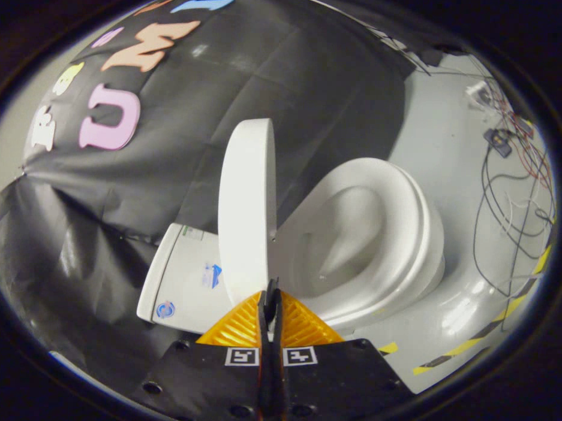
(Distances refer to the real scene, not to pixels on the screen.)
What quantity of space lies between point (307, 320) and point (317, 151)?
57.5 centimetres

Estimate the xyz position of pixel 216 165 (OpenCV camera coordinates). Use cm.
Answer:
(-19.7, -16.0, 56.7)

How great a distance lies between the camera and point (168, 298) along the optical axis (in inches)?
13.56

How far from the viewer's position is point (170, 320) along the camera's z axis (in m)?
0.312

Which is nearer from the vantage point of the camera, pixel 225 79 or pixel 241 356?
pixel 241 356

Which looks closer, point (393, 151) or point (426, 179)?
point (426, 179)

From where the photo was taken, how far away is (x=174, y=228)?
49.2 cm

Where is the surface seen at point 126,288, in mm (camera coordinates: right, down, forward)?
(-516, 296, 455)

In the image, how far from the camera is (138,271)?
53.1 cm

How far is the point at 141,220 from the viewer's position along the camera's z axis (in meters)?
0.588

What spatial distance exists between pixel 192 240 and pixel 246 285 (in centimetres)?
41.4

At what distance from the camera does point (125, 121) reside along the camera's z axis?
0.426 metres

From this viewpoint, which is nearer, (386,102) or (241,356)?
(241,356)

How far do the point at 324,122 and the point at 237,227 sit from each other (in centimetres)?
55.5

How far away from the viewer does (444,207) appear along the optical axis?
335 mm

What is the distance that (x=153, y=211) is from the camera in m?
0.585

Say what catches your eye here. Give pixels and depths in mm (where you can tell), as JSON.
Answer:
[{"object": "tank", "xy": [179, 282], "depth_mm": 382}, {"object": "seat", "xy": [401, 204]}, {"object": "grey floor", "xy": [449, 144]}]

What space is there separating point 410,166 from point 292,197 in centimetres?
39.5
